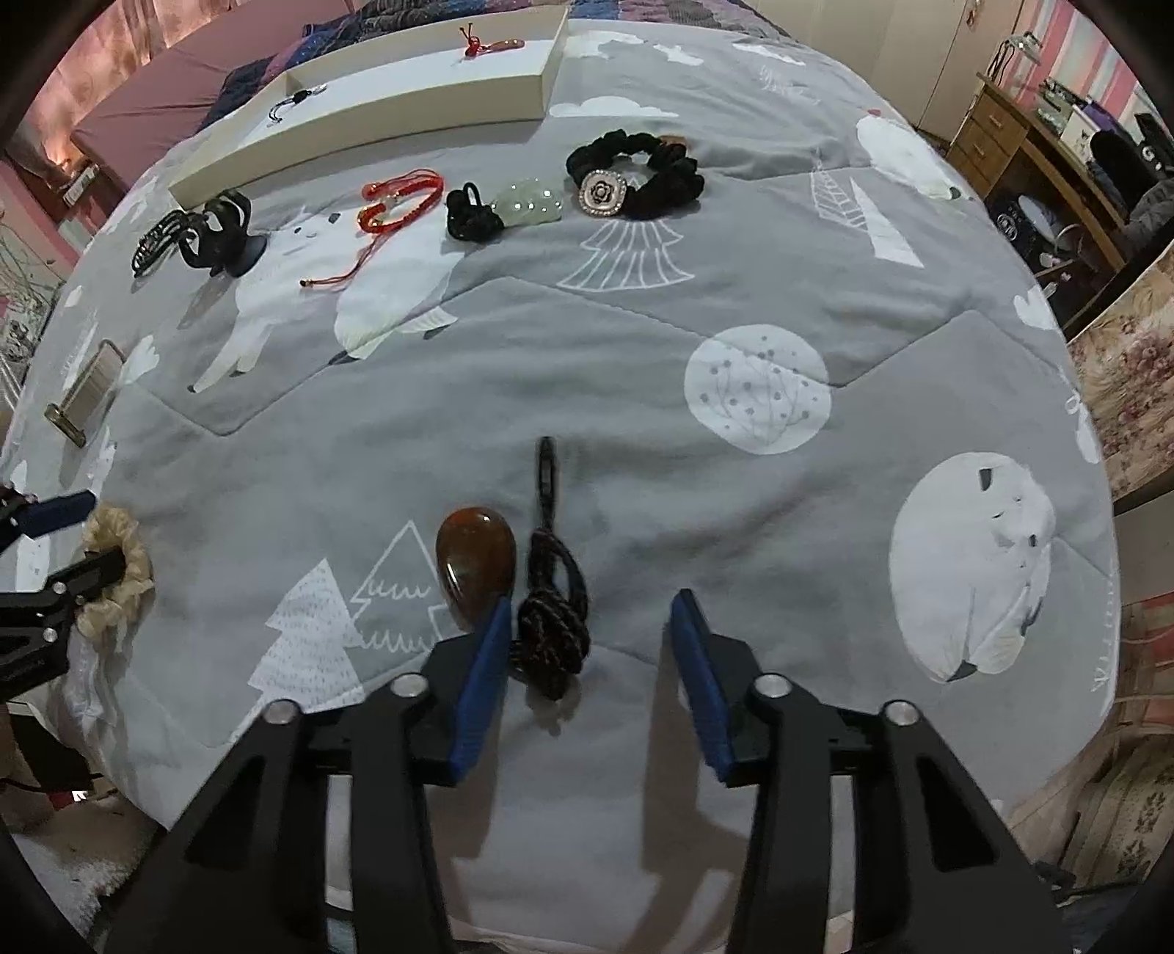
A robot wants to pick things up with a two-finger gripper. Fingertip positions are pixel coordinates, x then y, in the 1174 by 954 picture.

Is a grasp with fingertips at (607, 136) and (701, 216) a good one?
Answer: Yes

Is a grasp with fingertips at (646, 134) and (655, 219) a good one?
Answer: No

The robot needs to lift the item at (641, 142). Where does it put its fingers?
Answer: [[555, 159], [719, 190]]

